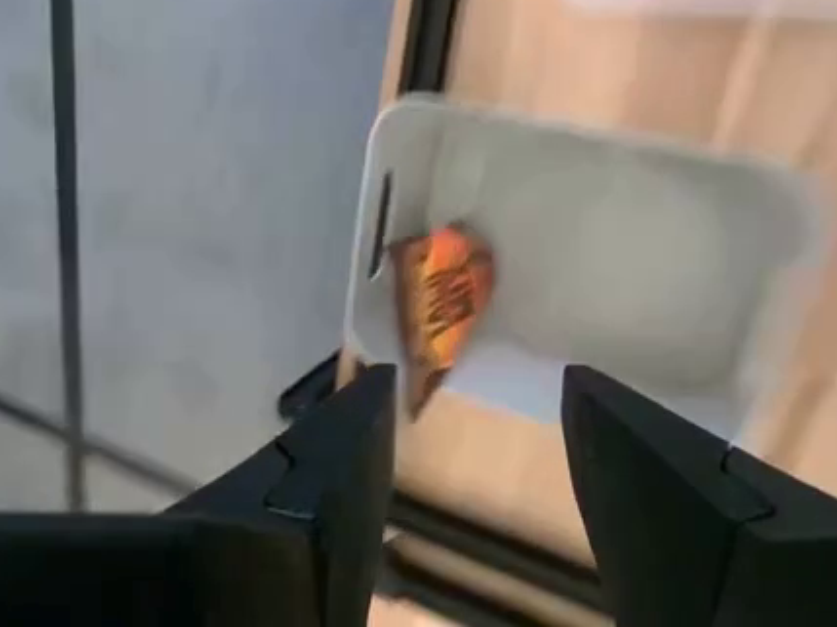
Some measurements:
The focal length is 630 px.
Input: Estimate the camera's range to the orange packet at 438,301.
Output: about 308 mm
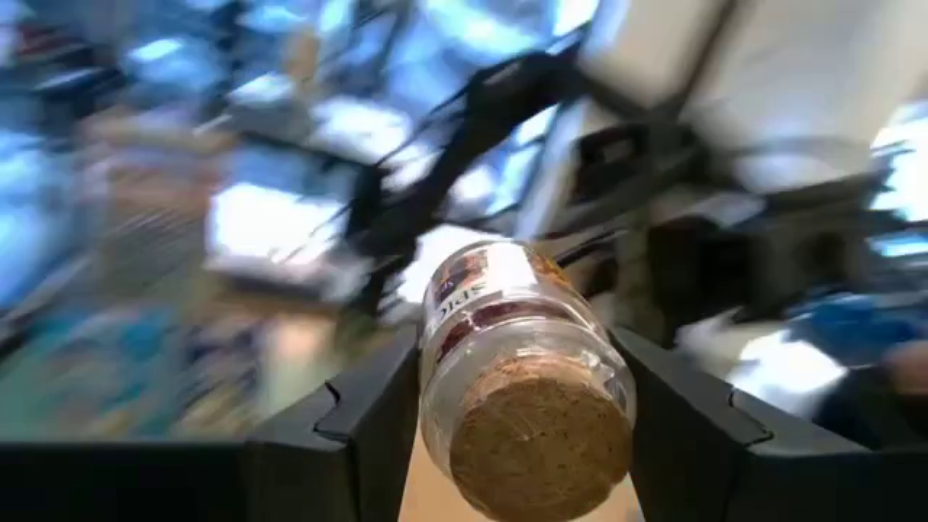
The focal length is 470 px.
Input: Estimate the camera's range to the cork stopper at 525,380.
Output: about 76 mm
